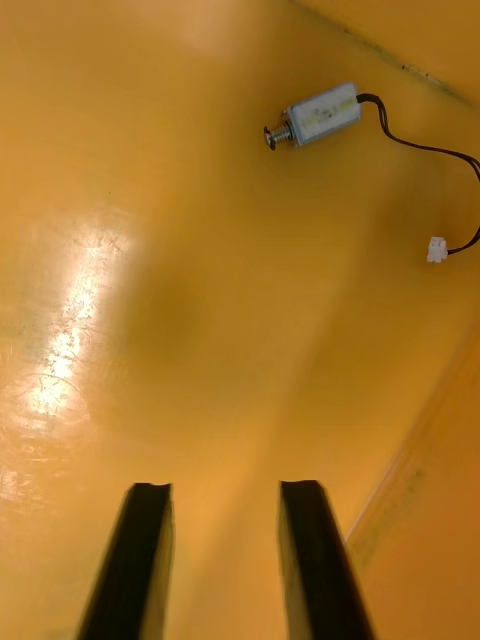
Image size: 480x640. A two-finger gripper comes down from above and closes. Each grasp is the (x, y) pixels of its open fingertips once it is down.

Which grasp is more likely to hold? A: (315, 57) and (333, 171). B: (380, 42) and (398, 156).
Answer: A

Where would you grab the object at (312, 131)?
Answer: [[297, 59], [335, 172]]

